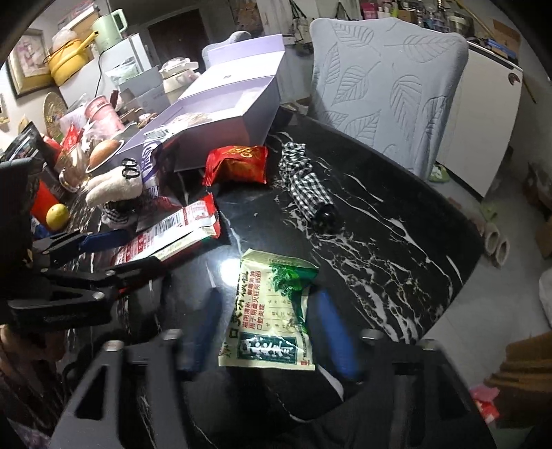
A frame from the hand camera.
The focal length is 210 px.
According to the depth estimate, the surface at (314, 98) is 20.2 inches from the camera.
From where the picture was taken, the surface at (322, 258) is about 5.7 inches away.
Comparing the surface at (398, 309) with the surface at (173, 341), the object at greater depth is the surface at (398, 309).
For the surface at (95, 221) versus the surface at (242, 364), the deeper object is the surface at (95, 221).
